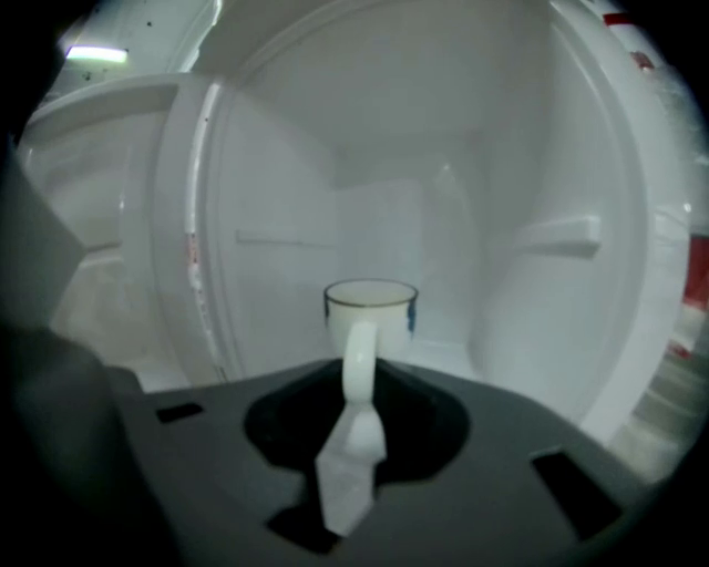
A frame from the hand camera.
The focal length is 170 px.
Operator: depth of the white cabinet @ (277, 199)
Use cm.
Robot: That's 15.4 centimetres.
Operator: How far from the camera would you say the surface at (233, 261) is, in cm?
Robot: Roughly 12.4 centimetres.
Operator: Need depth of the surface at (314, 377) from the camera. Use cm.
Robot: I'd estimate 7.7 centimetres.
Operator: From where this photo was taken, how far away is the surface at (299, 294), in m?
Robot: Estimated at 0.193 metres.
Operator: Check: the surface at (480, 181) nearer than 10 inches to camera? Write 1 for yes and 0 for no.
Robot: 1
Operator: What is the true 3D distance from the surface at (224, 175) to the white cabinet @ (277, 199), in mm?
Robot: Close to 58 millimetres.
